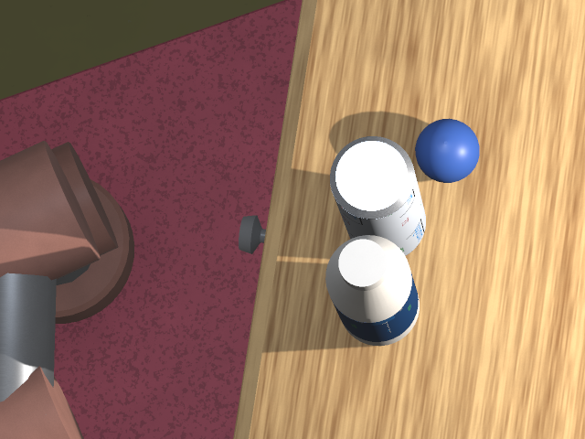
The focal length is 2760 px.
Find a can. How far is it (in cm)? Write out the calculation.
Location: (378, 192)
Endpoints: (338, 208), (417, 187)
Size in the image = √((417 - 338)² + (208 - 187)²) = 82 px
True size ≈ 5.1 cm
Depth = focal length × true size / size in the image = 2760 × 5.1 / 82 = 171.7 cm
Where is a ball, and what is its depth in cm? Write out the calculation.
Location: (447, 150)
Endpoints: (415, 150), (479, 150)
Size in the image = 479 - 415 = 64 px
True size ≈ 4.2 cm
Depth = focal length × true size / size in the image = 2760 × 4.2 / 64 = 181.1 cm
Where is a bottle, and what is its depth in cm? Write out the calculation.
Location: (373, 290)
Endpoints: (334, 303), (412, 277)
Size in the image = √((412 - 334)² + (303 - 277)²) = 82 px
True size ≈ 5.2 cm
Depth = focal length × true size / size in the image = 2760 × 5.2 / 82 = 175.0 cm
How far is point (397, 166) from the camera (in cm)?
171.4
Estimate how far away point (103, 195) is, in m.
2.19
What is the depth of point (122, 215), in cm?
218.9
